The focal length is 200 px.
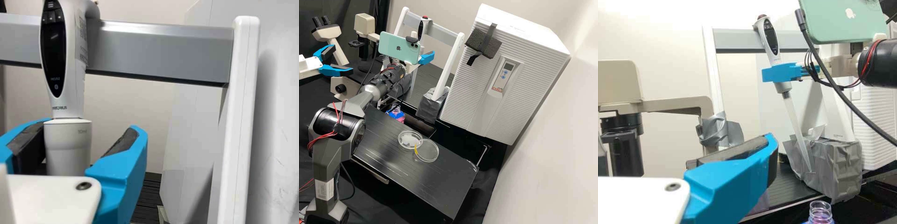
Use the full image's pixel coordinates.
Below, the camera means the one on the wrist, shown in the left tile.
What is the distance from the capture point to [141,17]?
86.1 cm

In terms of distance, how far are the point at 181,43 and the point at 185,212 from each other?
0.272 meters

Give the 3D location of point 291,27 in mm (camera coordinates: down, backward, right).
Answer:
(-69, -167, 115)

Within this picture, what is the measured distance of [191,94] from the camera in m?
0.356

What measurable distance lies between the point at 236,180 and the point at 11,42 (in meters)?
0.237

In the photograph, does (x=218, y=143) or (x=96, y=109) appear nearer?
(x=218, y=143)

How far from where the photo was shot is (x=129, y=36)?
0.184 metres

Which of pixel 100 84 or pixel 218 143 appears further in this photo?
pixel 100 84

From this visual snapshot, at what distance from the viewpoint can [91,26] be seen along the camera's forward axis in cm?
18.7

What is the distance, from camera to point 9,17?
205mm

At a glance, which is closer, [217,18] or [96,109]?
[217,18]

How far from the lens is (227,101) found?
168 millimetres

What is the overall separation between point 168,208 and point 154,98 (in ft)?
1.746

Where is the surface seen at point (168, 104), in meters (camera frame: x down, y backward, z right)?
(-0.035, -0.885, 0.083)

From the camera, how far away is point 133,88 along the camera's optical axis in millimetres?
897

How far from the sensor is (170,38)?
180 millimetres

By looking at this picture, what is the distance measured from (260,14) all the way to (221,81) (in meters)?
0.094
